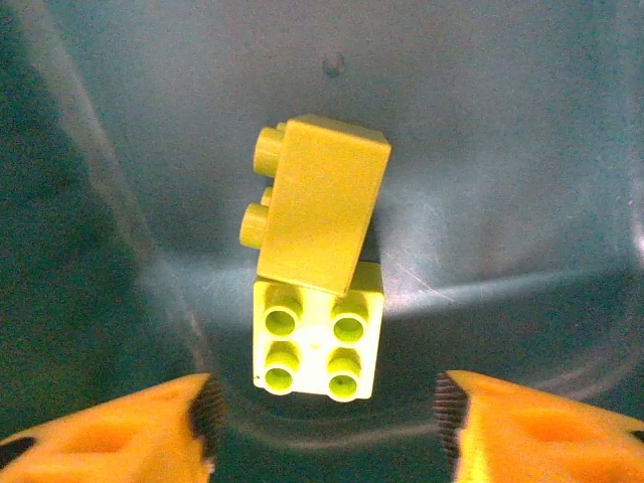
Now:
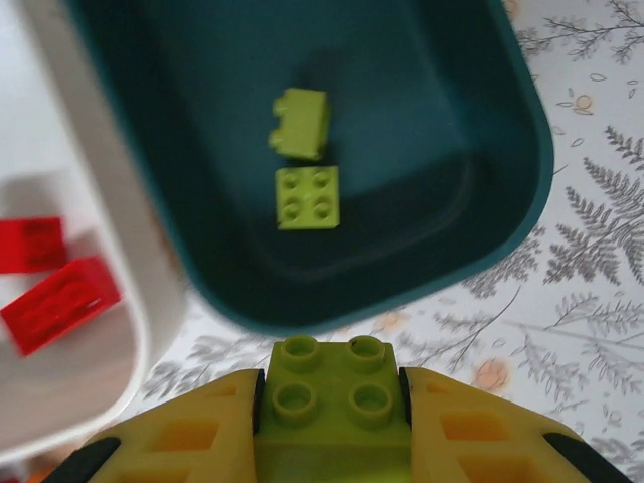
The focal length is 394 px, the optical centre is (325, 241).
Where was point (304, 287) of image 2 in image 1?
[292, 462]
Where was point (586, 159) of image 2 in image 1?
out of view
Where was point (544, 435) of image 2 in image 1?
on the gripper
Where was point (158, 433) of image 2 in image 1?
on the gripper
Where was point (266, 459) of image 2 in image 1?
moved
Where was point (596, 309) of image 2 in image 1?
out of view
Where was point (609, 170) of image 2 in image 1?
out of view
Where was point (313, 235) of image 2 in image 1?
hidden
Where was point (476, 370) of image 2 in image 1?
out of view
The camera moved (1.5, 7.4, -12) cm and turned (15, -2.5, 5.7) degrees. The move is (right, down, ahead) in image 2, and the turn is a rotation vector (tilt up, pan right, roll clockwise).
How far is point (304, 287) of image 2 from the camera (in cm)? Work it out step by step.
In image 1: (292, 462)
Lens distortion: small
Corrected for the turn = (292, 462) rotated by (-15, 2.5, -5.7) degrees = (337, 627)
Parallax in y = 627 - 287 = 340 px
Pixels from centre = 627 - 241 = 386 px
Depth = (focal length × move down - pixels from centre × move ahead) / parallax = (394 × 7.4 - 386 × (-12)) / 340 = (2915.6 - (-4632)) / 340 = 7547.6 / 340 = 22.2 cm
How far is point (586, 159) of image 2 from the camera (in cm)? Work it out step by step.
In image 1: out of view, so can't triangulate
Depth by eye ≈ 21.4 cm
